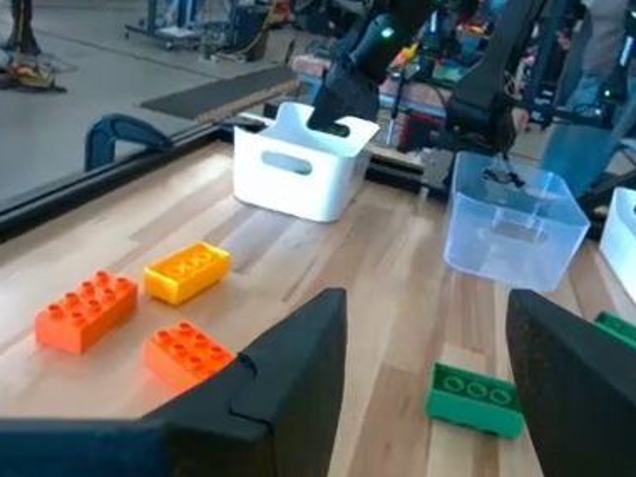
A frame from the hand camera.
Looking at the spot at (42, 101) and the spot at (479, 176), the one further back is the spot at (42, 101).
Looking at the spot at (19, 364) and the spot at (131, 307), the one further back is the spot at (131, 307).
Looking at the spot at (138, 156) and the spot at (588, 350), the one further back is the spot at (138, 156).
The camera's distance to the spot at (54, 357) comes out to 14.2 inches.
